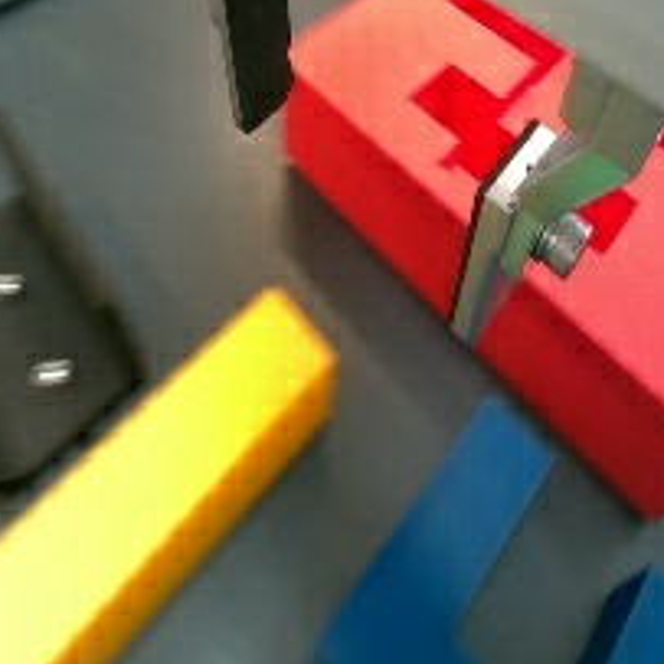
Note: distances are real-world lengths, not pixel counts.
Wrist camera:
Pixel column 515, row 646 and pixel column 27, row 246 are twenty-seven centimetres apart.
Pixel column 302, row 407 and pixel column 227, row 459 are three centimetres apart.
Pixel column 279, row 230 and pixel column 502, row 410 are fourteen centimetres apart.
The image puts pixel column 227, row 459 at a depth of eighteen centimetres.
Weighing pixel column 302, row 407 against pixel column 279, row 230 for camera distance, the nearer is pixel column 302, row 407.
